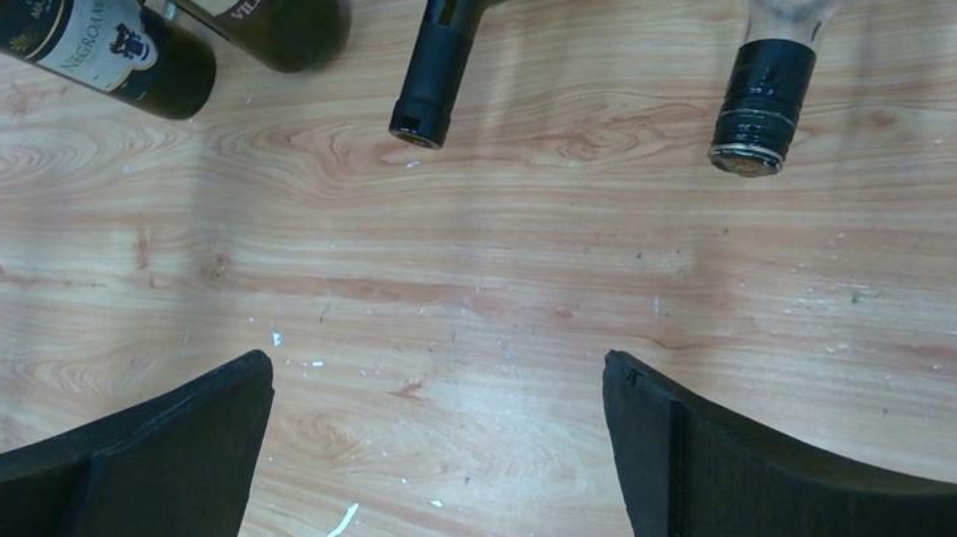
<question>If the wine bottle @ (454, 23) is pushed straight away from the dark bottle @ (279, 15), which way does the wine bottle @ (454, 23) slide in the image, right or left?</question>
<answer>right</answer>
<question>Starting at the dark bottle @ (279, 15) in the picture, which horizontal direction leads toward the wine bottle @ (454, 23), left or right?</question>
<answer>right</answer>
